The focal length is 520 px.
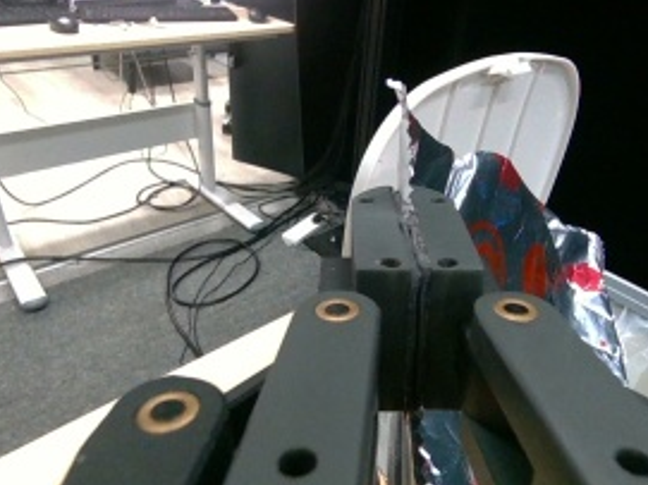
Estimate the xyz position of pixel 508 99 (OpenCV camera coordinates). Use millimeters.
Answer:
(83, -65, 227)

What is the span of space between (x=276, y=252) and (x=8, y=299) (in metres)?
0.808

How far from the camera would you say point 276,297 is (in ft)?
5.399

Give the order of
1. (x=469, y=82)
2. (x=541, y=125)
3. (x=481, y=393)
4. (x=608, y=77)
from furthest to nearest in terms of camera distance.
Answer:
(x=608, y=77) > (x=541, y=125) > (x=469, y=82) > (x=481, y=393)

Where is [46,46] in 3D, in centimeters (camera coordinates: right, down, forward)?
(-63.0, -44.8, 122.5)

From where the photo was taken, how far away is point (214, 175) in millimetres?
2143

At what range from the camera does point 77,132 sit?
5.730ft

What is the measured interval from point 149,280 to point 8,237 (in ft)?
1.537

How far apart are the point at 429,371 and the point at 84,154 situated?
75.76 inches

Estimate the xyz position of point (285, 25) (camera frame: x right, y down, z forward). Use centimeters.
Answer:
(-11.5, -66.9, 160.0)

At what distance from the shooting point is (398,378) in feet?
0.287

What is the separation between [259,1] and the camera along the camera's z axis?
167.8 cm

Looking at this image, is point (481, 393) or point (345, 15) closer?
point (481, 393)

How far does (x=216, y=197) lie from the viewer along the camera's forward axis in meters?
2.107

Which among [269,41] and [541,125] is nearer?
[541,125]

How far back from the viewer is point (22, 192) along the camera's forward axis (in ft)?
6.885

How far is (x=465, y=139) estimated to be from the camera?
22.1 centimetres

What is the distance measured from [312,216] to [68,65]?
7.543 feet

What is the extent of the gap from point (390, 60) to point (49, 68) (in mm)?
2688

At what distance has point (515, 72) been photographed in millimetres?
207

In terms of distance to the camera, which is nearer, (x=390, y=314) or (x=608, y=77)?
(x=390, y=314)

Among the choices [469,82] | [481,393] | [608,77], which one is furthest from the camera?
[608,77]
